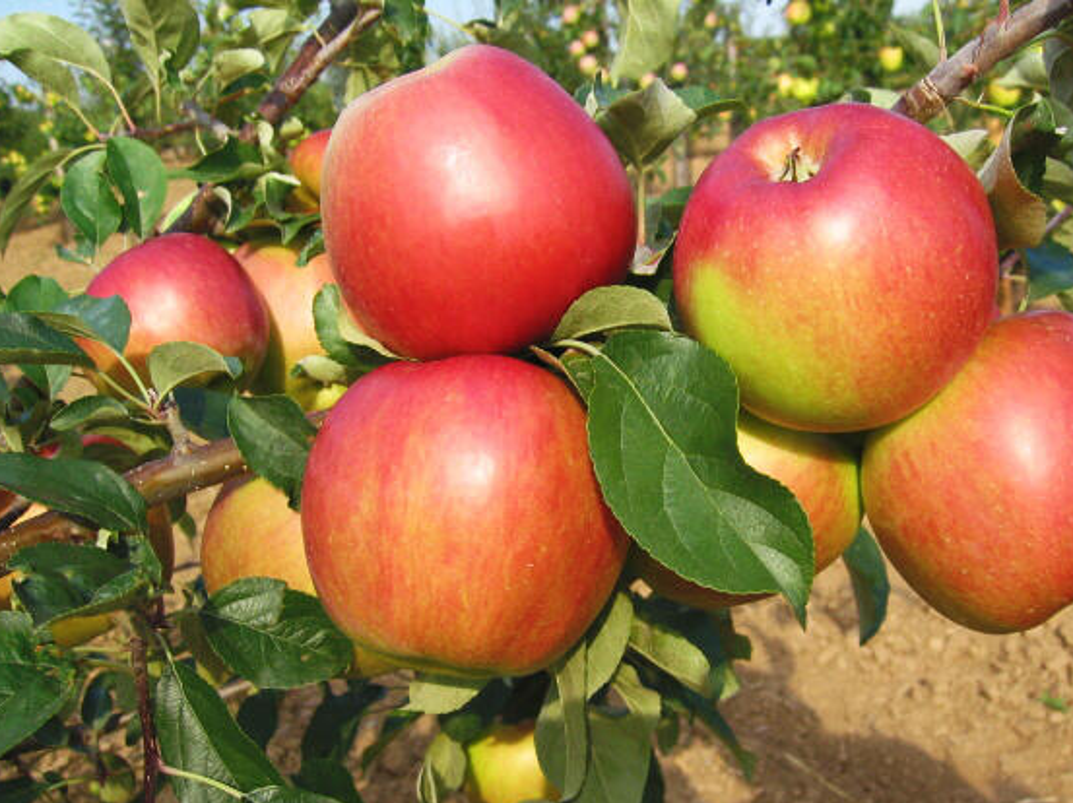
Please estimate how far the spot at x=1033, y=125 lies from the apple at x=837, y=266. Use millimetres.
Roughly 65 millimetres
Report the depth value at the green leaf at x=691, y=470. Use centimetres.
Roughly 30.1 centimetres
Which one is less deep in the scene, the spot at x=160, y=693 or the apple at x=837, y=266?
The apple at x=837, y=266
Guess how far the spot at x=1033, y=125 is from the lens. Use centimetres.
Roughly 32.0 centimetres
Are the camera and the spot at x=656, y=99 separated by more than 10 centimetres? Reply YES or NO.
YES
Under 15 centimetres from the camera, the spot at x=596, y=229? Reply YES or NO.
NO
